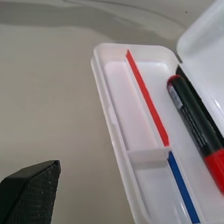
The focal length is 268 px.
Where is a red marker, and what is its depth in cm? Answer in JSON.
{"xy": [204, 136], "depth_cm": 22.6}
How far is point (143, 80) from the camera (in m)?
0.281
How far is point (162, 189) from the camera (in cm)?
19.9
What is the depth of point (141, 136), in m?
0.230
